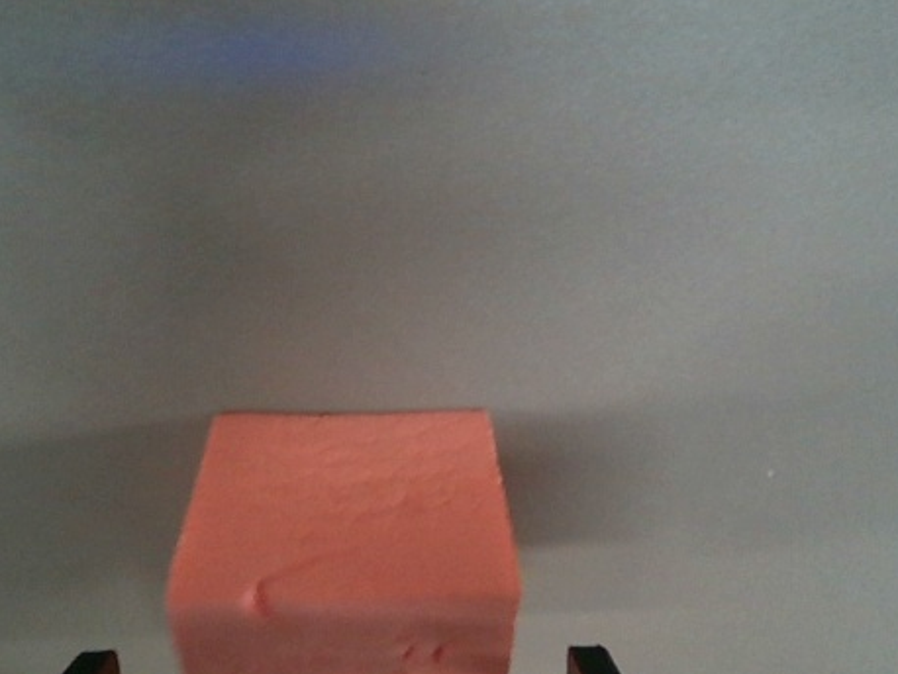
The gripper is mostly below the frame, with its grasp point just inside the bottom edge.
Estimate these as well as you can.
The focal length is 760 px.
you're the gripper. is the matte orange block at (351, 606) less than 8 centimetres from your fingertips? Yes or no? yes
